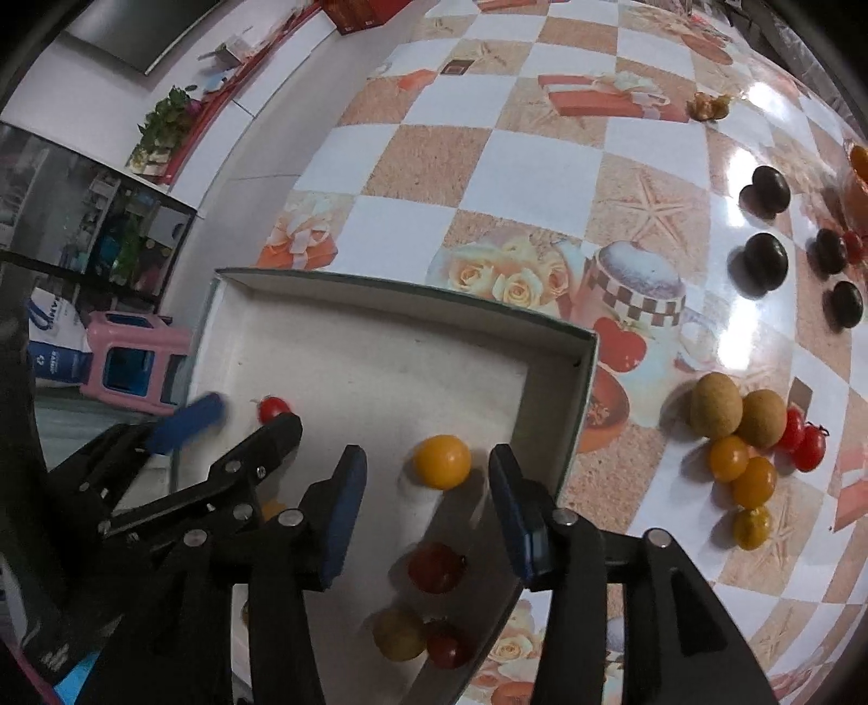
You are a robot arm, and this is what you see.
Does the yellow tomato stretch wider than 6 centimeters?
Answer: no
How far from the yellow tomato at (442, 461) is the tray at (588, 369)? Use cm. Answer in a sentence.
Answer: In the real scene, the tray and the yellow tomato are separated by 6.6 centimeters, point to point.
Distance of the tray from the lens? Use cm. Answer in a sentence.
Answer: The distance from the camera to the tray is 10.0 centimeters.
